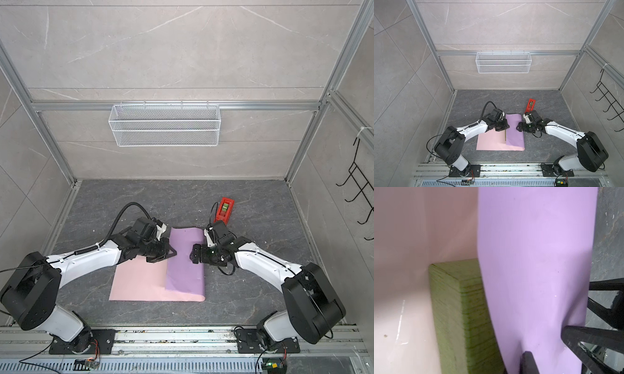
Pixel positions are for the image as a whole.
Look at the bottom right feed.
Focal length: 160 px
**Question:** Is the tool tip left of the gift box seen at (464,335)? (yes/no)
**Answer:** no

